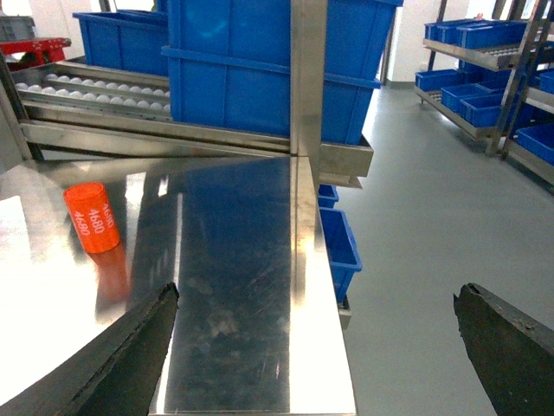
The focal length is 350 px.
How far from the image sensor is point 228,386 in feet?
0.976

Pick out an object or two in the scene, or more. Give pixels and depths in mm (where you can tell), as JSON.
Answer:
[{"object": "small blue bin", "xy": [339, 252]}, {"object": "stacked blue bins", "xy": [242, 60], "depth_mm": 739}]

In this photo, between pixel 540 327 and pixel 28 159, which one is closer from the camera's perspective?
pixel 540 327

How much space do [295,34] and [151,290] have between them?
20.30 inches

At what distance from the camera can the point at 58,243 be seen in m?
0.480

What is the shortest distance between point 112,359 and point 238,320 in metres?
0.300

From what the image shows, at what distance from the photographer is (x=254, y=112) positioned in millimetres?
805

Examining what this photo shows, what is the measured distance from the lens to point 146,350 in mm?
85

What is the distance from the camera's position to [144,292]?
398 millimetres

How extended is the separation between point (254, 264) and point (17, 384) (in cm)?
25.6

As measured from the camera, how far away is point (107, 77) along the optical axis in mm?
1137

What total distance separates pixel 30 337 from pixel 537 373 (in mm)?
419

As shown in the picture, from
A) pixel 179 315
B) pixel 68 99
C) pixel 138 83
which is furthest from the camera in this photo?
pixel 138 83

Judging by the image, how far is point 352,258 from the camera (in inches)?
44.60

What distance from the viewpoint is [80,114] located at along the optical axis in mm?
768

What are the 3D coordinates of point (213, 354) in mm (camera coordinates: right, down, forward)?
(-66, 132, 324)

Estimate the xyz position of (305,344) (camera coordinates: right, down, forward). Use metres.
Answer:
(0.021, 0.126, 0.335)

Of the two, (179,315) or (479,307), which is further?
(179,315)
